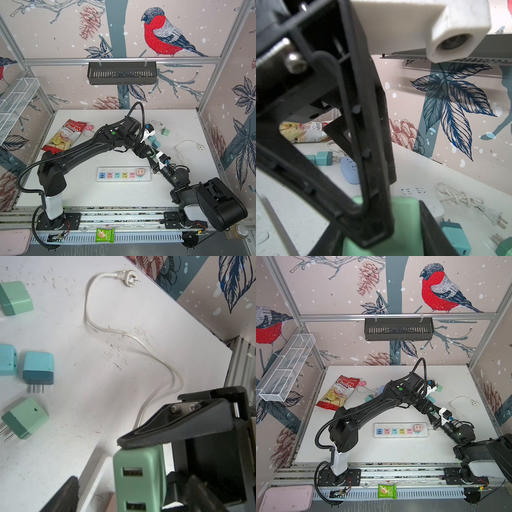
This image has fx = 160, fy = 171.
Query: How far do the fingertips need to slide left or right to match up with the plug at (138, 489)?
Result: 0.4 centimetres right
